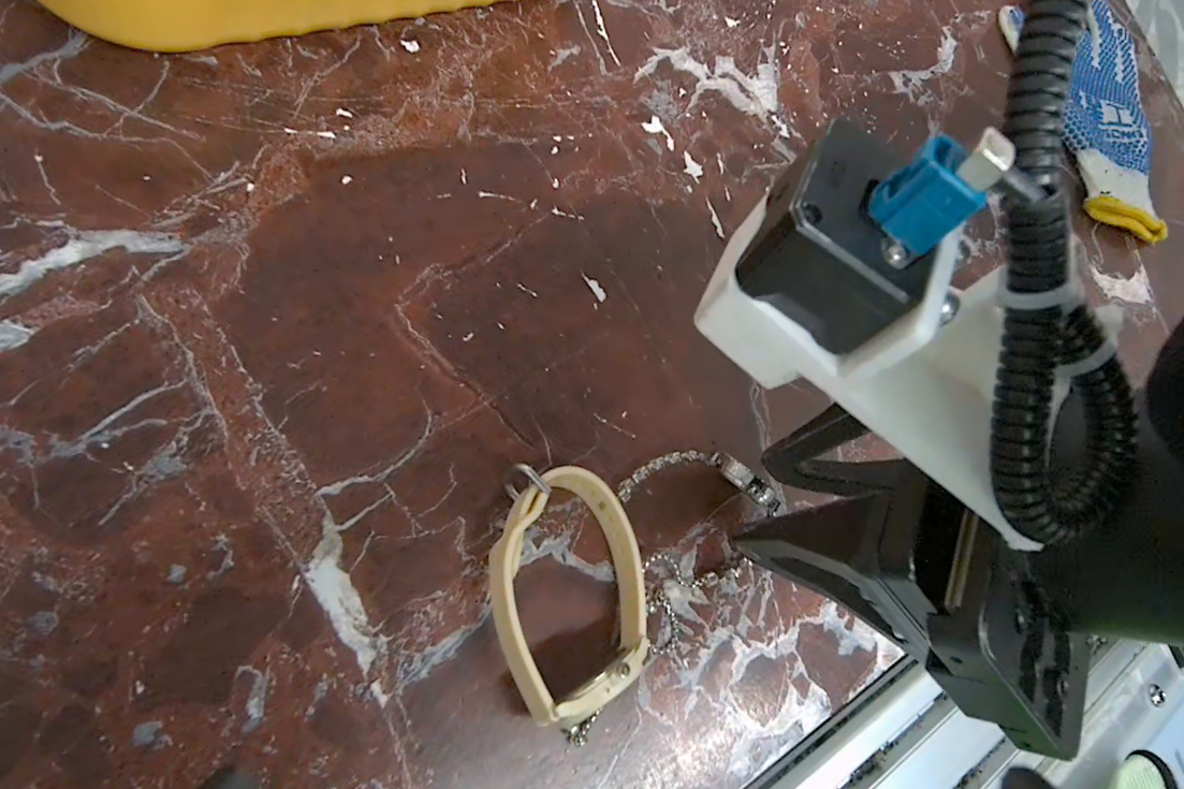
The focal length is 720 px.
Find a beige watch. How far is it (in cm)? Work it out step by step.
Location: (568, 712)
Opposite edges: (556, 469), (579, 723)
Span in pixels = sqrt((579 - 556)^2 + (723 - 469)^2) = 255 px
Physical span: about 7.9 cm
Depth = focal length * physical span / span in pixels = 720 * 7.9 / 255 = 22.3 cm
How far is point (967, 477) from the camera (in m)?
0.156
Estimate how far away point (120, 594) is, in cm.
19.2
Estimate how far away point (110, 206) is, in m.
0.218
